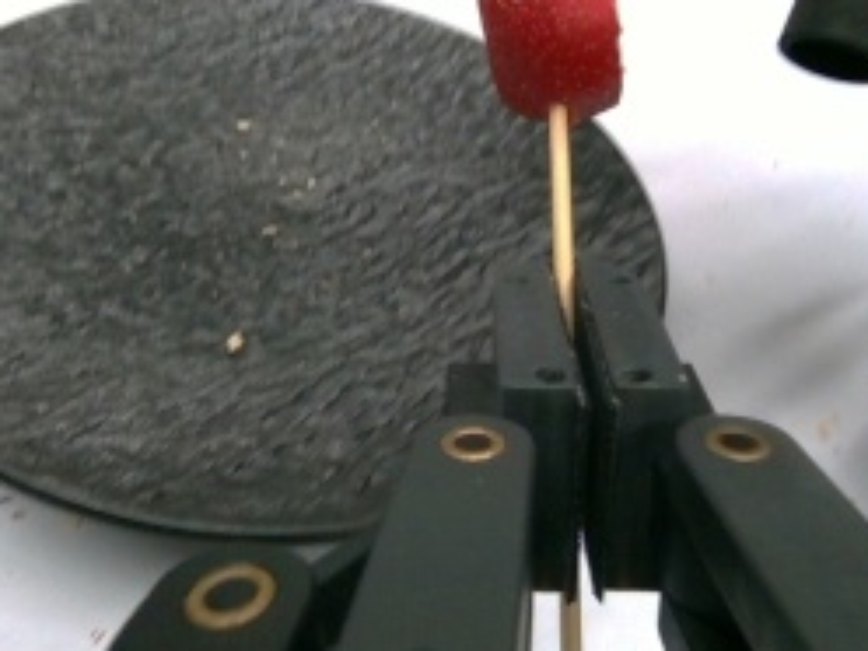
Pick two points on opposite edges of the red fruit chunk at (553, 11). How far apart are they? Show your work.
Physical span ≈ 1.9 cm
Edge pixels: (479, 18), (615, 7)
Span in pixels = √((615 − 479)² + (18 − 7)²) = 136 px
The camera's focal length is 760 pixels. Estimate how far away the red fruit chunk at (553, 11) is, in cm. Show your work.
Distance = focal length × physical span ÷ span in pixels = 760 × 1.9 ÷ 136 = 10.6 cm
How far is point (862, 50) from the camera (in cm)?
14.8
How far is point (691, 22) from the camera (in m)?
0.39
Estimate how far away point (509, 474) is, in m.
0.07
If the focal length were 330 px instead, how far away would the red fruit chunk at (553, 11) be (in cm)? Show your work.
Distance = focal length × physical span ÷ span in pixels = 330 × 1.9 ÷ 136 = 4.6 cm
